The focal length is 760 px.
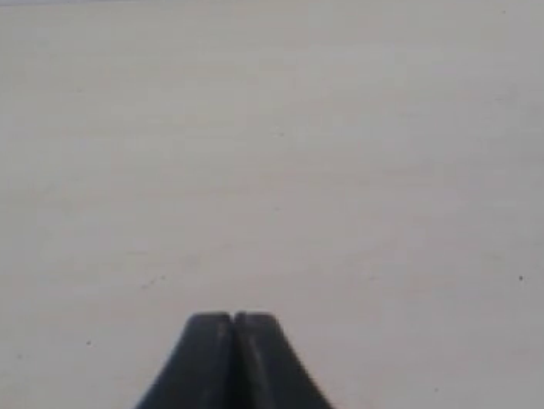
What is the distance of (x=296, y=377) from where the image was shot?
96mm

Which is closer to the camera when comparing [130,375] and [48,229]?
[130,375]

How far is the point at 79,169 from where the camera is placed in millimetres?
454

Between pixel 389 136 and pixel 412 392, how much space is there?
0.196 meters

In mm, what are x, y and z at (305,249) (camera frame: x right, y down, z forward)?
(17, 23, 395)

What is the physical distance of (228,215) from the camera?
1.374 feet

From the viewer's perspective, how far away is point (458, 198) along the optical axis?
0.425 metres

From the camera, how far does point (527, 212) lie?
0.415m

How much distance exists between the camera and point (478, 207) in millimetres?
419

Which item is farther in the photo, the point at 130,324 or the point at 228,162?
the point at 228,162

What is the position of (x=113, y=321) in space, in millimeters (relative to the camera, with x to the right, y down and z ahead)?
(-75, 55, 357)

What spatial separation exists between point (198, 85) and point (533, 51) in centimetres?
24.3

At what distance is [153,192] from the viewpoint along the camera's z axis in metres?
0.437

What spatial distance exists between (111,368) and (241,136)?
7.54 inches

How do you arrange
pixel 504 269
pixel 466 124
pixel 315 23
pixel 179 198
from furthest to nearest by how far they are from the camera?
1. pixel 315 23
2. pixel 466 124
3. pixel 179 198
4. pixel 504 269

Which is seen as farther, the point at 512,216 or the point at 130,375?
the point at 512,216

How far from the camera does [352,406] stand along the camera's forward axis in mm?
316

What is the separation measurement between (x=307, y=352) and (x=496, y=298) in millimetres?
96

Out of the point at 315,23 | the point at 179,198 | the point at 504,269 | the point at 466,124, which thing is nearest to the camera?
the point at 504,269

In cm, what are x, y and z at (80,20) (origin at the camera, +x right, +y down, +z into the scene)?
(-15.7, -15.1, 61.0)

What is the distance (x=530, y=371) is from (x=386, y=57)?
0.286m

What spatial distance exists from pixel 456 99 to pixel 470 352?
21.8 cm

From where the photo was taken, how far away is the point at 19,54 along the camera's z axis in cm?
56.8
